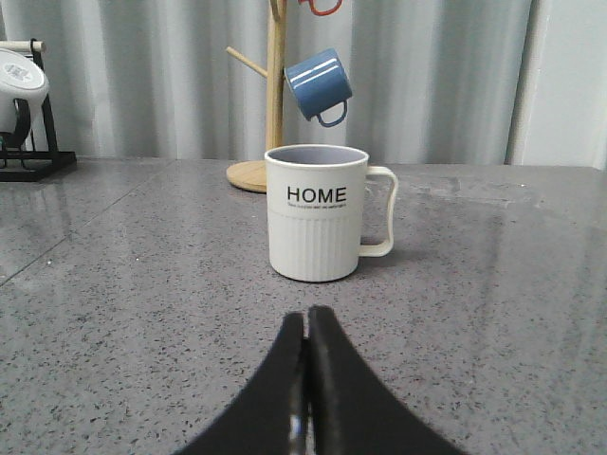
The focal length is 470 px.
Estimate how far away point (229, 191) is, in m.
0.609
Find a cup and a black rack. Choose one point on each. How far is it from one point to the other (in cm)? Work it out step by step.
Cup: pixel (315, 185), depth: about 34.4 cm
Black rack: pixel (36, 165), depth: about 68.6 cm
Offset across the image: about 39.9 cm
Depth offset = 68.6 - 34.4 = 34.2 cm
Straight-line distance = sqrt(offset across the image^2 + depth offset^2) = sqrt(39.9^2 + 34.2^2) = 52.6 cm
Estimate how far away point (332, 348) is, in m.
0.092
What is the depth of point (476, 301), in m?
0.355
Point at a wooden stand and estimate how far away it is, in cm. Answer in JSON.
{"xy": [248, 174], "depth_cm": 63.6}
